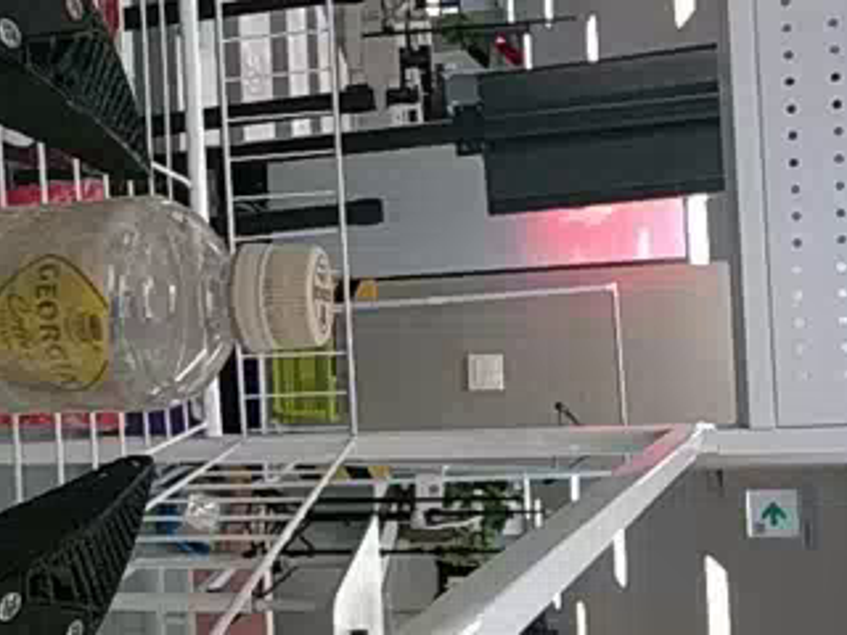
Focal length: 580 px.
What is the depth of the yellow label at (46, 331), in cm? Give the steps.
True size ≈ 3.5 cm
Endpoints: (46, 255), (46, 387)
Size in pixels = 387 − 255 = 132 px
Distance from the camera = focal length × true size ÷ size in pixels = 580 × 3.5 ÷ 132 = 15.4 cm
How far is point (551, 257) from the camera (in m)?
2.02
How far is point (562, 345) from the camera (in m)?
1.96
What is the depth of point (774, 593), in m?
2.65
